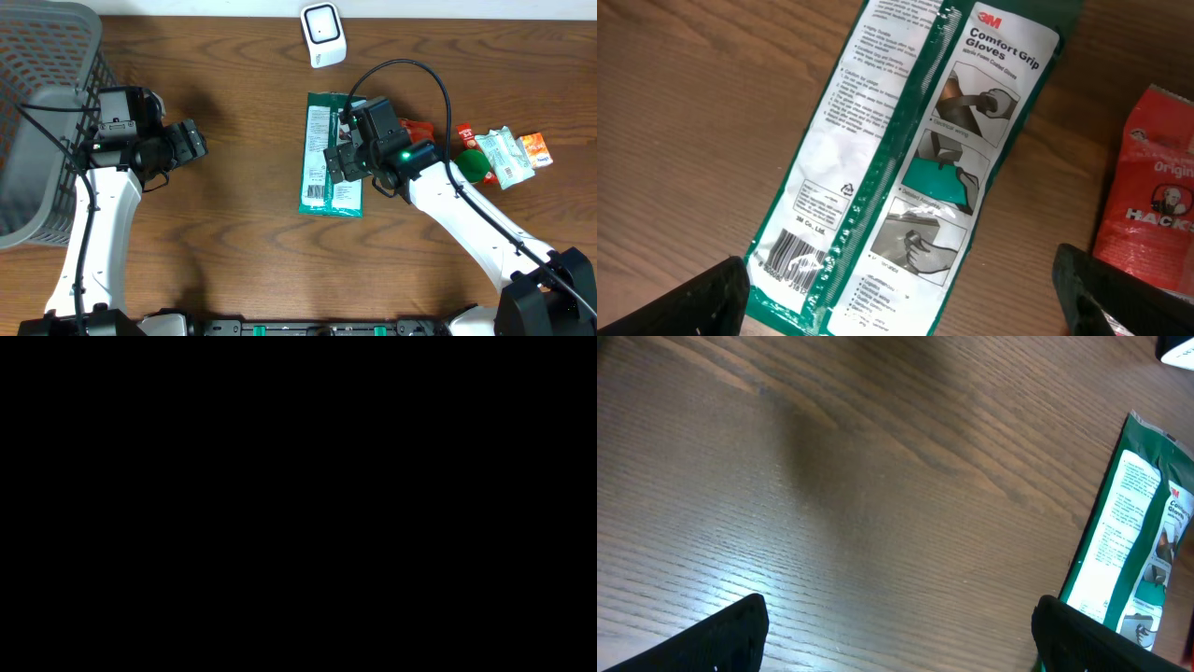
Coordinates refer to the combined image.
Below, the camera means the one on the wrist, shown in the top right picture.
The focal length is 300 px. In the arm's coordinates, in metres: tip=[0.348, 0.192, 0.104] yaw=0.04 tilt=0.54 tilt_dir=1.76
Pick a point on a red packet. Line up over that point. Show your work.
Red packet: at (1157, 187)
Going straight down, the gripper lands at: (906, 238)
Offset right in the picture: about 0.136 m
Offset up in the picture: about 0.032 m
Picture right, in the arm's axes = (cos(yaw), sin(yaw)) = (cos(0.04), sin(0.04)) = (0.999, 0.040)
Picture up, in the arm's axes = (-sin(yaw), cos(yaw)) = (-0.040, 0.999)
Move = offset right * picture right + offset up * picture up = 0.136 * (0.999, 0.040) + 0.032 * (-0.040, 0.999) = (0.135, 0.037) m
Target = tip + move = (0.348, 0.192) + (0.135, 0.037) = (0.483, 0.229) m
Length of the move = sqrt(0.135^2 + 0.037^2) = 0.140 m
Lined up already (within 0.02 m)? 0.140 >= 0.02, so no
